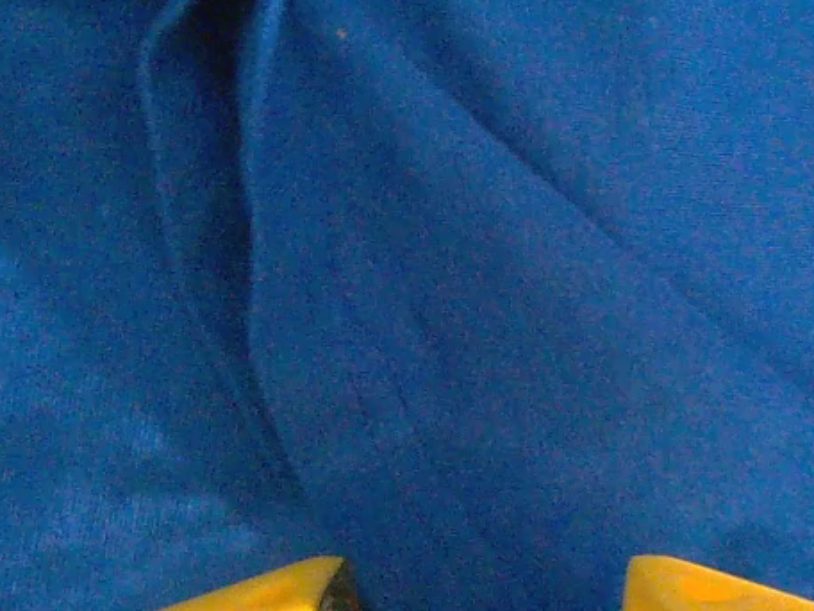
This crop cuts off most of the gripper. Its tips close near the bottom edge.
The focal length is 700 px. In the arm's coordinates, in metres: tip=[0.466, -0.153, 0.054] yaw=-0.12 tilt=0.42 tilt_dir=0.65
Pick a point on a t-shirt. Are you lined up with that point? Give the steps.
T-shirt: at (620, 172)
Where the gripper would land: (444, 522)
Offset right in the picture ≈ 0.031 m
Offset up in the picture ≈ 0.056 m
Picture right, in the arm's axes = (cos(yaw), sin(yaw)) = (cos(-0.12), sin(-0.12)) = (0.993, -0.120)
Picture up, in the arm's axes = (-sin(yaw), cos(yaw)) = (0.120, 0.993)
Move = offset right × picture right + offset up × picture up = 0.031 × (0.993, -0.120) + 0.056 × (0.120, 0.993) = (0.038, 0.052) m
Goal = tip + move = (0.466, -0.153) + (0.038, 0.052) = (0.504, -0.101) m
Distance to move = √(0.038² + 0.052²) = 0.064 m
Lined up (within 0.02 m)? 0.064 ≥ 0.02, so no
